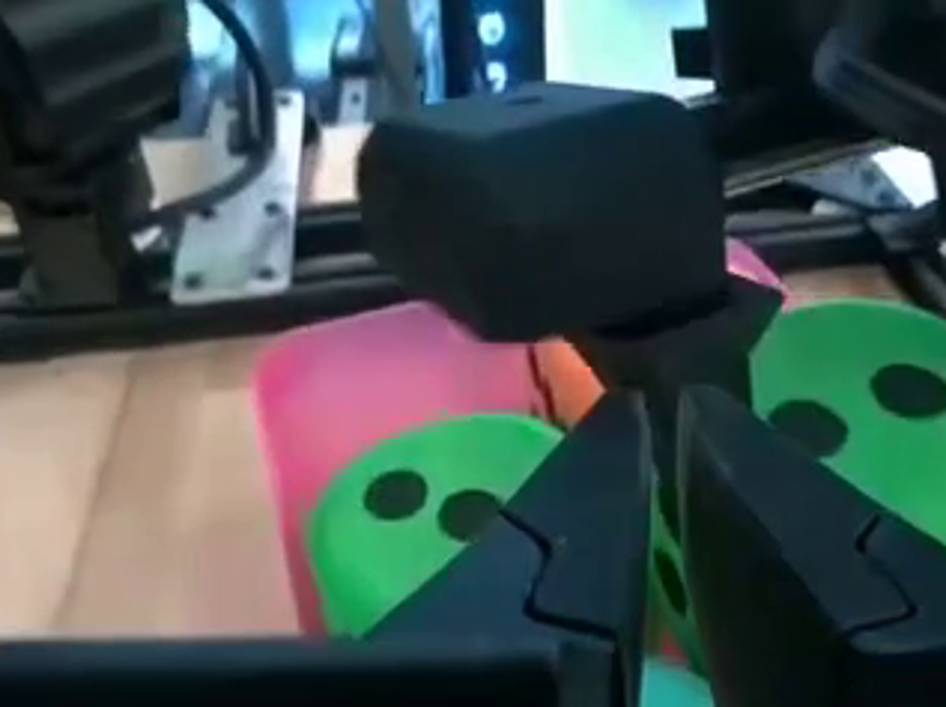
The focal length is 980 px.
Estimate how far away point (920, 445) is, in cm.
20.5
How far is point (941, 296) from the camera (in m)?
0.43
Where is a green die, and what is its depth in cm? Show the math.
Location: (407, 505)
Edge pixels: (317, 584), (510, 415)
Apparent size = √((510 − 317)² + (584 − 415)²) = 257 px
Real size ≈ 6.9 cm
Distance = focal length × real size ÷ apparent size = 980 × 6.9 ÷ 257 = 26.3 cm
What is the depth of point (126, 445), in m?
0.38
